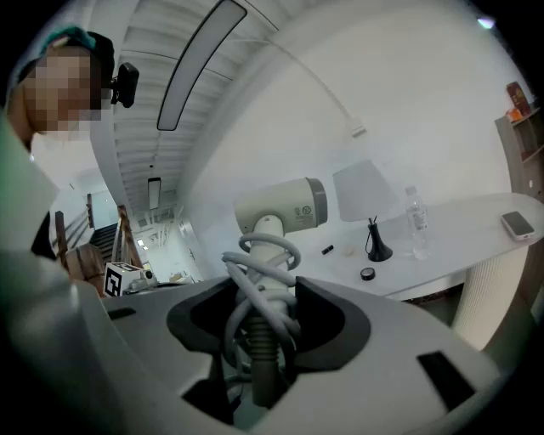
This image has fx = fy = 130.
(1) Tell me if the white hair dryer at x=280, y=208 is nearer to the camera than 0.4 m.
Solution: Yes.
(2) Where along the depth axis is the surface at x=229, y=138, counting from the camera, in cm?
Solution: 126.9 cm.
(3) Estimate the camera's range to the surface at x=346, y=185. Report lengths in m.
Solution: 0.373 m.
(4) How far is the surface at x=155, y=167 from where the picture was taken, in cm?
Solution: 182.4 cm.
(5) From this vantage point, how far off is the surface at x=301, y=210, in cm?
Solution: 15.4 cm.
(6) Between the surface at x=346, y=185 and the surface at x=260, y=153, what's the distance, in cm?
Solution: 90.5 cm.
